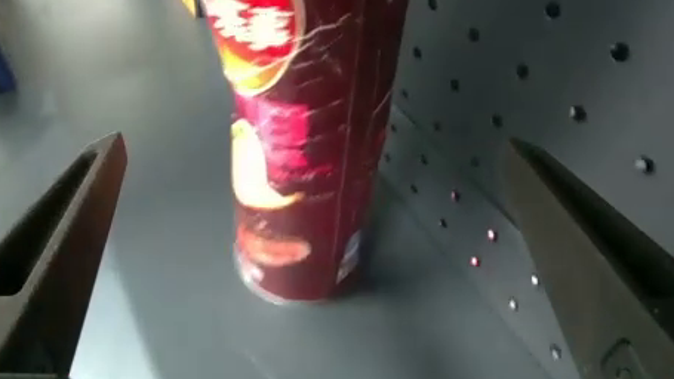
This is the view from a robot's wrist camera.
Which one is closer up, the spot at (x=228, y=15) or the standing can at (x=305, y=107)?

spot at (x=228, y=15)

